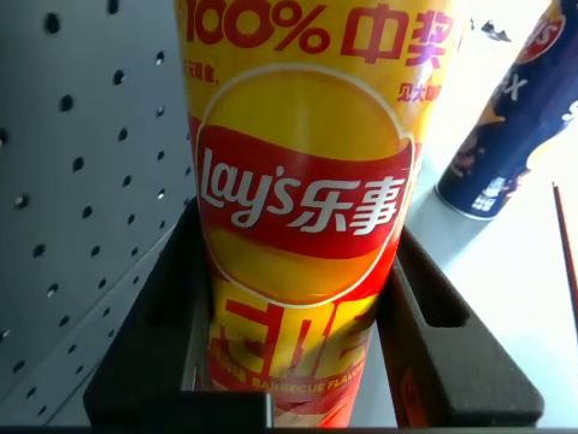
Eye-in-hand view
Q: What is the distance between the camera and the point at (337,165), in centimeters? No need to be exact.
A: 7 cm
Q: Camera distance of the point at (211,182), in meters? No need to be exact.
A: 0.07 m
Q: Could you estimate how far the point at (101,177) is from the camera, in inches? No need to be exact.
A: 7 in
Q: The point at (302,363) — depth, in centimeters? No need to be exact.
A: 9 cm
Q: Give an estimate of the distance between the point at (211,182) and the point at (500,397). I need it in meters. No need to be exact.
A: 0.06 m
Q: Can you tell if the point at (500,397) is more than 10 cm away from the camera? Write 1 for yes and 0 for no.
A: 0
